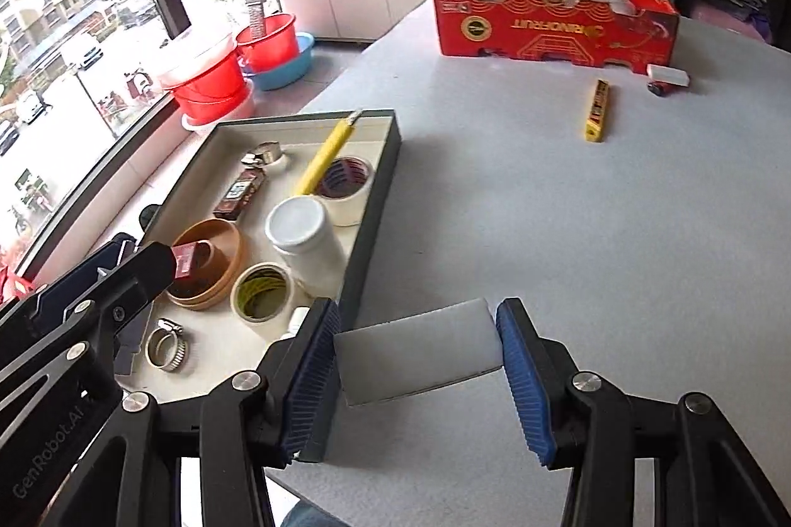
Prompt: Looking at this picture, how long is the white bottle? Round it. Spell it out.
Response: Seven centimetres

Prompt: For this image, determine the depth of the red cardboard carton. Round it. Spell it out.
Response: Forty-one centimetres

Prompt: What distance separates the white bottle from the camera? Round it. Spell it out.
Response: Twenty-one centimetres

